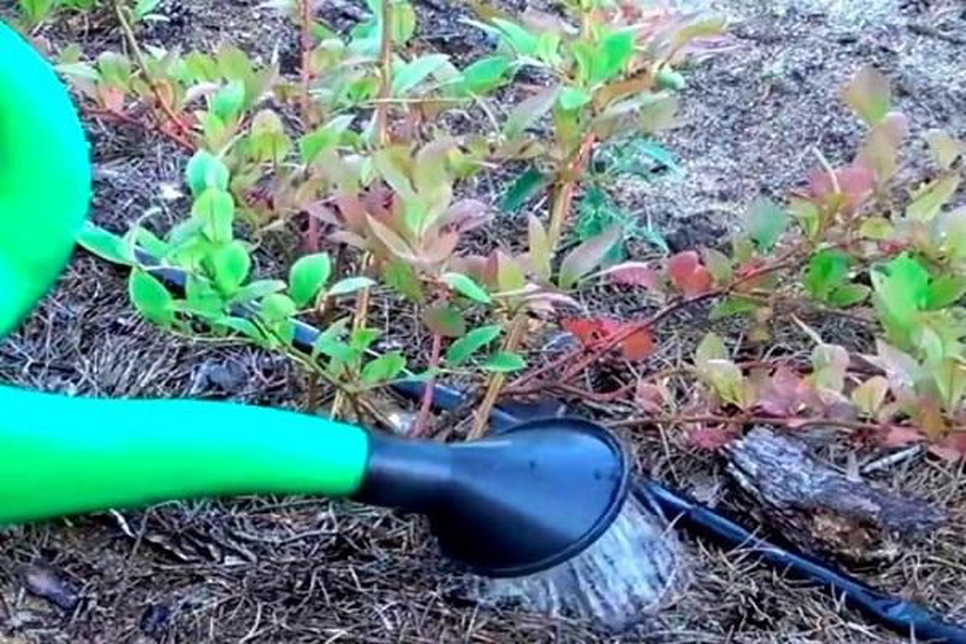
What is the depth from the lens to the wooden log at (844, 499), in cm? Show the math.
Edges: (726, 444), (924, 537)
Physical size across the view ~ 10.4 cm
Apparent size = sqrt((924 - 726)**2 + (537 - 444)**2) = 219 px
Focal length ~ 2820 px
Depth = focal length * physical size / apparent size = 2820 * 10.4 / 219 = 133.9 cm
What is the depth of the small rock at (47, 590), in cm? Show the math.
Edges: (23, 572), (78, 599)
Physical size across the view ~ 2.8 cm
Apparent size = sqrt((78 - 23)**2 + (599 - 572)**2) = 61 px
Depth = focal length * physical size / apparent size = 2820 * 2.8 / 61 = 129.4 cm
